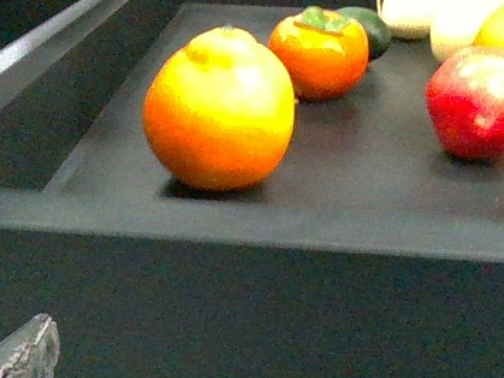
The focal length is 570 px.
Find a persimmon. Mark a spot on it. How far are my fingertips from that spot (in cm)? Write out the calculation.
Where the fingertips would meet: pixel (280, 338), depth ≈ 10.2 cm
Persimmon: pixel (322, 51), depth ≈ 45.3 cm
Ahead = object depth - fingertip depth = 45.3 - 10.2 = 35.1 cm
Right of the fingertips ≈ 6.4 cm
Down from the fingertips ≈ -15.6 cm
Distance = sqrt(ahead^2 + right^2 + down^2) = sqrt(35.1^2 + 6.4^2 + (-15.6)^2) = 38.9 cm
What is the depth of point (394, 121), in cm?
44.8
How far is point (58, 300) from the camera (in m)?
0.19
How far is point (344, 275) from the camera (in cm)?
17.9
